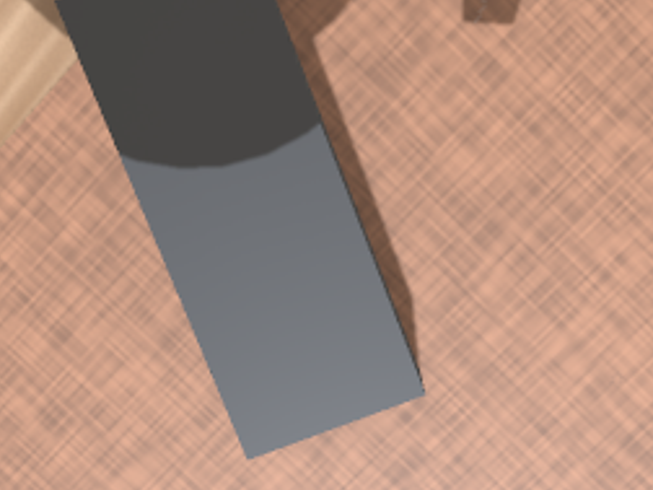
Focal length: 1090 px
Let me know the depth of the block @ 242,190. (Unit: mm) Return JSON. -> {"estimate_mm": 191}
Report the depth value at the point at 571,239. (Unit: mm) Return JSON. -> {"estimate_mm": 209}
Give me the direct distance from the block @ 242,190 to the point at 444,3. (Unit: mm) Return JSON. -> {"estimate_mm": 52}
